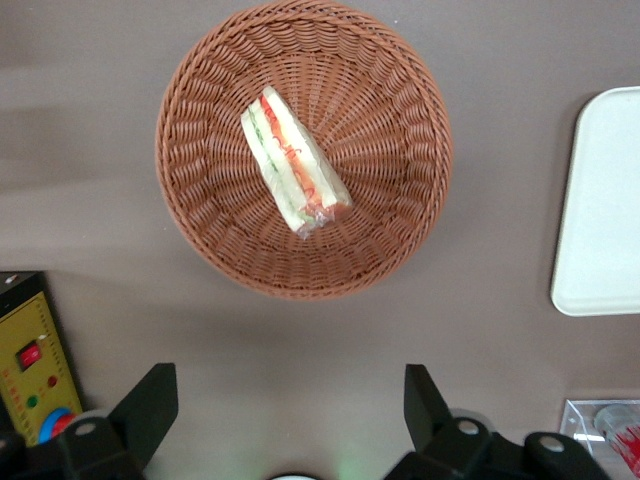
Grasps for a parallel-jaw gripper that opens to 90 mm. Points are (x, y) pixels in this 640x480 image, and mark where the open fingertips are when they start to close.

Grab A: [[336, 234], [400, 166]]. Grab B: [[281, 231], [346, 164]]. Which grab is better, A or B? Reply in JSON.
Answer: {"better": "B", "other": "slips"}

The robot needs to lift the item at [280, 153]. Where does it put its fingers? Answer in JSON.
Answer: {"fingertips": [[277, 216], [329, 158]]}

